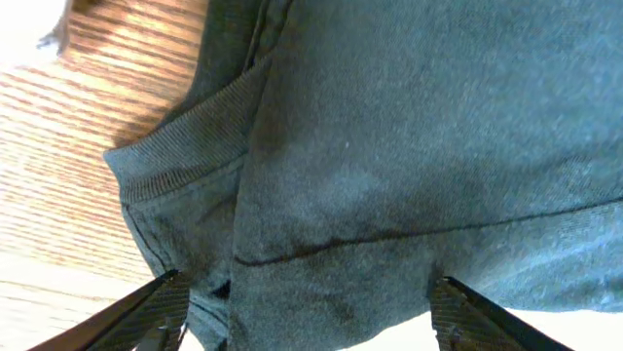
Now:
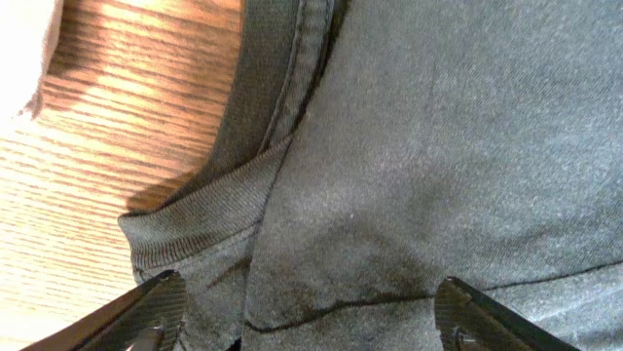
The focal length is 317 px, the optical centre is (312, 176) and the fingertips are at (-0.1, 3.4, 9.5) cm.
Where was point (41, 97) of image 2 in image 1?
[67, 36]
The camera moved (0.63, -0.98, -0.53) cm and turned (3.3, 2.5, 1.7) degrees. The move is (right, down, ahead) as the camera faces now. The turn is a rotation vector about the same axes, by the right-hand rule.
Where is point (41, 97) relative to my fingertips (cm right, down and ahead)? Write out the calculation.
In image 1: (67, 36)
Lens distortion: small
With the camera's turn undone = (67, 36) rotated by (-3.3, -2.5, -1.7) degrees = (46, 60)
Disparity in y = 60 − 97 = -37 px
Pixels from centre = 60 − 176 = -116 px
Depth = (focal length × move down − pixels from centre × move ahead) / disparity = (317 × (-0.98) − (-116) × (-0.53)) / (-37) = (-310.66 − 61.48) / (-37) = -372.14 / (-37) = 10.1 cm
Right of the camera ≈ -8.8 cm
Down from the camera ≈ -2.6 cm
Offset = (right, down, depth) − fingertips = (-8.8, -2.6, 10.1) − (-0.1, 3.4, 9.5) = (-8.7, -6.0, 0.6) cm
If I closed now, would that point be between the fingertips? no
